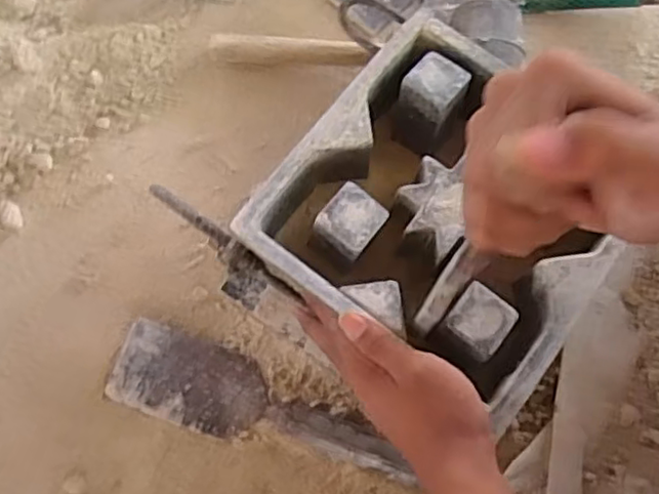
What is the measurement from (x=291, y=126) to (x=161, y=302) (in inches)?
7.77

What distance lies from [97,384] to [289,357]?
0.525ft

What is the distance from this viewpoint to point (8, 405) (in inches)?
22.60

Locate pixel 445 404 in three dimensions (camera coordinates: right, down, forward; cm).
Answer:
(6.9, 9.3, 40.8)

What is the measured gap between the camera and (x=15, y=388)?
57.7 cm

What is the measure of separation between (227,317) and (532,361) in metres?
0.263

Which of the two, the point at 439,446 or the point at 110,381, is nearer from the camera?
the point at 439,446

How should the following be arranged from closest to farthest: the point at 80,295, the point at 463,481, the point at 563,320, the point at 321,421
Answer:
the point at 463,481 → the point at 563,320 → the point at 321,421 → the point at 80,295

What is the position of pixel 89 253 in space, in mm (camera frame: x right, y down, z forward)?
(-212, 5, 606)

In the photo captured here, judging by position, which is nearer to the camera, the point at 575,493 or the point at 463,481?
the point at 463,481

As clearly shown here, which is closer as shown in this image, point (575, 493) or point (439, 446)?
point (439, 446)

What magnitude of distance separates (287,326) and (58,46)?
1.111 feet

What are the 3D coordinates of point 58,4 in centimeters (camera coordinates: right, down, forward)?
(-27.0, -24.2, 66.9)

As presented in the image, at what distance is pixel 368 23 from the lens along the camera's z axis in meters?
0.650

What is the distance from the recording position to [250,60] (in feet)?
2.096

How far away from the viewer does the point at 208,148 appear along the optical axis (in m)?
0.630

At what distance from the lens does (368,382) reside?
448 mm

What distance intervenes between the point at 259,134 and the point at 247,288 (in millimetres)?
150

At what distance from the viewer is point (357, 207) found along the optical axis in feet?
1.550

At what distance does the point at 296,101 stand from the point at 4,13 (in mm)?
299

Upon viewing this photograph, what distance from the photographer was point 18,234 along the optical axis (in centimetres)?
60.9

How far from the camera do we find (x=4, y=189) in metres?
0.620

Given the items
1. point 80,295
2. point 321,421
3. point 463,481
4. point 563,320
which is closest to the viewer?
point 463,481
